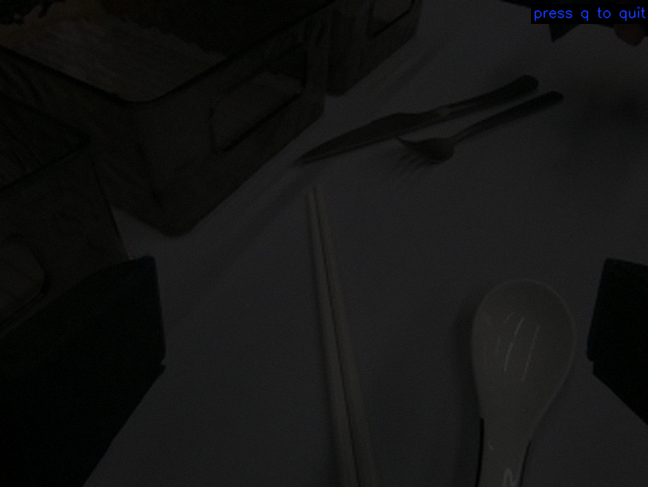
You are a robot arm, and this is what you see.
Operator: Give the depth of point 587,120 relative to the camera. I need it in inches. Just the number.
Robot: 13.0
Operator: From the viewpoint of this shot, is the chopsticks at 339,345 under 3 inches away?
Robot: no
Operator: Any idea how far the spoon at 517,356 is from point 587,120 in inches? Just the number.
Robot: 9.0
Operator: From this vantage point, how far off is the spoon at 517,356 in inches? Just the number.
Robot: 7.6
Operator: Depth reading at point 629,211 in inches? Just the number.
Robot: 10.4
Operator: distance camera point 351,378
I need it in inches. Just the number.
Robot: 7.3
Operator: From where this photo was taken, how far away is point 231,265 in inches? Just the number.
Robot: 8.7
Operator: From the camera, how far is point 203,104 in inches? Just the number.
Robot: 7.8
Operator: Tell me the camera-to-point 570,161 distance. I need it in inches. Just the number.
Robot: 11.6
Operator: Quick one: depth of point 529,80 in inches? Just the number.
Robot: 14.0
